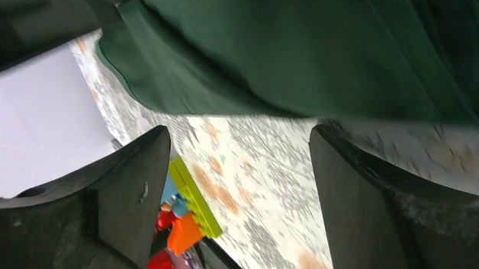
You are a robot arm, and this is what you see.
The side-to-side move that centers the gripper on the cloth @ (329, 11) is 3.0 centimeters right.
Projected onto the approach axis, the distance from the fingertips to the cloth comes to 0.9 centimeters.
